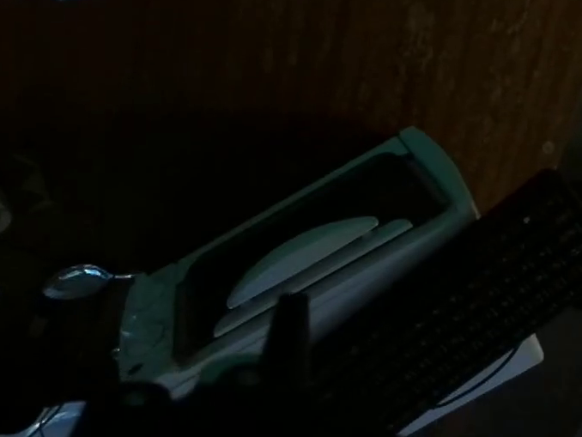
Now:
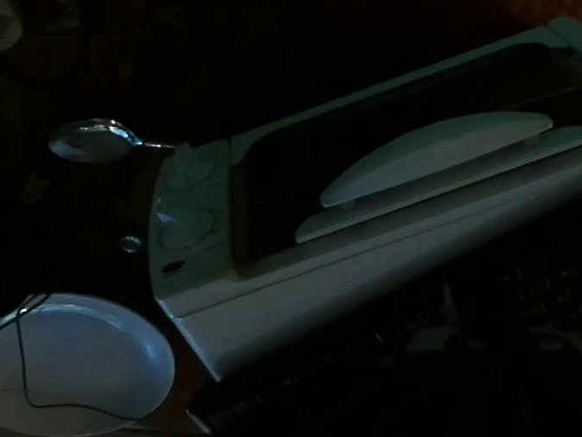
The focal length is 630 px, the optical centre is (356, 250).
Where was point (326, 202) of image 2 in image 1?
[230, 304]
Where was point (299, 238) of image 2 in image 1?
[216, 333]
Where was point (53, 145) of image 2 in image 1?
[46, 291]
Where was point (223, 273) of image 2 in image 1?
[169, 367]
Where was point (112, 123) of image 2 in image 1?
[86, 266]
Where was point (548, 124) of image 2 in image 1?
[375, 223]
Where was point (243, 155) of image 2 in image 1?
[185, 274]
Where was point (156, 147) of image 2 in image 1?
[124, 277]
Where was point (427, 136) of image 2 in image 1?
[289, 248]
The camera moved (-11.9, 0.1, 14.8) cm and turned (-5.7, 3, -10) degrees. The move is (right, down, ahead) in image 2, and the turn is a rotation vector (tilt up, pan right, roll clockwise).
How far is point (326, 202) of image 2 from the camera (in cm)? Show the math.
In image 1: (230, 304)
Lens distortion: small
With the camera's turn undone = (230, 304) rotated by (5.7, -3, 10) degrees = (194, 216)
Shift in x = 194 − 326 = -132 px
Pixels from centre = 194 − 356 = -162 px
Depth = (focal length × move right − pixels from centre × move ahead) / shift = (630 × (-11.9) − (-162) × 14.8) / (-132) = (-7497 − (-2397.6)) / (-132) = -5099.4 / (-132) = 38.6 cm
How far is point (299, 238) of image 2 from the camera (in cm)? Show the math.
In image 1: (216, 333)
Lens distortion: small
With the camera's turn undone = (216, 333) rotated by (5.7, -3, 10) degrees = (175, 242)
Shift in x = 175 − 299 = -124 px
Pixels from centre = 175 − 356 = -181 px
Depth = (focal length × move right − pixels from centre × move ahead) / shift = (630 × (-11.9) − (-181) × 14.8) / (-124) = (-7497 − (-2678.8)) / (-124) = -4818.2 / (-124) = 38.9 cm
